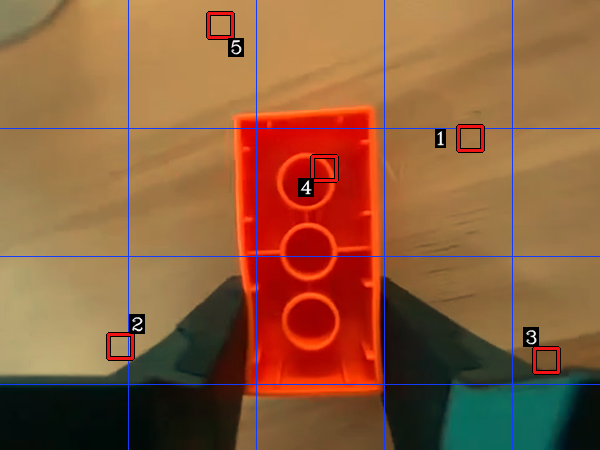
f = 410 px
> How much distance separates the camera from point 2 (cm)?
12.0 centimetres
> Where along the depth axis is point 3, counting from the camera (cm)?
10.2 centimetres
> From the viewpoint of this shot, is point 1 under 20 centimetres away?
yes
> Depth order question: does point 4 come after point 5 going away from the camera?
no
